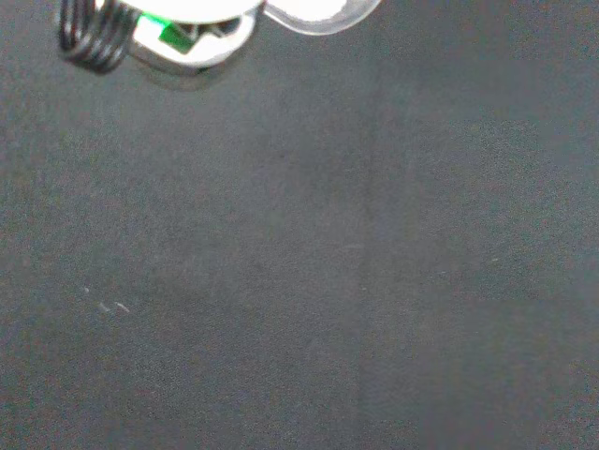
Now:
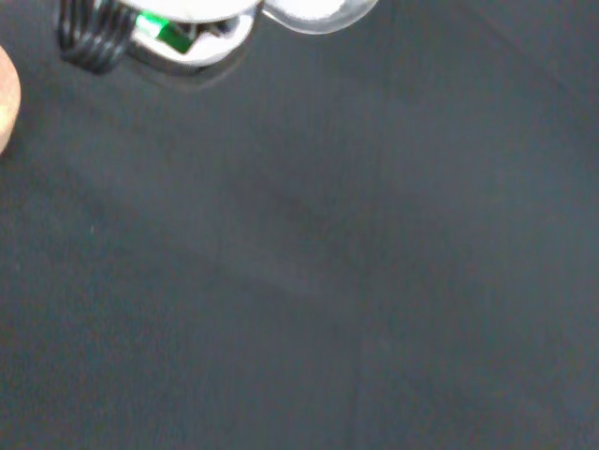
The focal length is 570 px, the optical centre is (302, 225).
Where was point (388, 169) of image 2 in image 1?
[391, 203]
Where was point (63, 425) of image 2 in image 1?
out of view
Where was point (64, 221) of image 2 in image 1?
out of view
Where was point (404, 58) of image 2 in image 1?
[405, 22]
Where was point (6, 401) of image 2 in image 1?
out of view
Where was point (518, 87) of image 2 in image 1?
out of view
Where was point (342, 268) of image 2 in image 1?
[304, 415]
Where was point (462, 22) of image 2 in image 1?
out of view
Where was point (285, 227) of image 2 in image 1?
[175, 360]
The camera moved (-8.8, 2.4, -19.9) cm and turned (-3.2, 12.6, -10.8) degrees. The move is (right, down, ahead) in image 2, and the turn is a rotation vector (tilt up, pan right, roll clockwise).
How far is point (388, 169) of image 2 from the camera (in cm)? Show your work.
Same point in image 1: (391, 203)
Lens distortion: small
With the camera's turn undone = (391, 203) rotated by (3.2, -12.6, 10.8) degrees = (271, 177)
Disparity in x = 271 - 388 = -117 px
Pixels from centre = 271 - 302 = -31 px
Depth = (focal length · move right - pixels from centre · move ahead) / disparity = (570 · (-8.8) - (-31) · (-19.9)) / (-117) = (-5016 - 616.9) / (-117) = -5632.9 / (-117) = 48.1 cm
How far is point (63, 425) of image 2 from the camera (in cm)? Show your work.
Same point in image 1: out of view, so can't triangulate
Estimated depth ≈ 27.8 cm
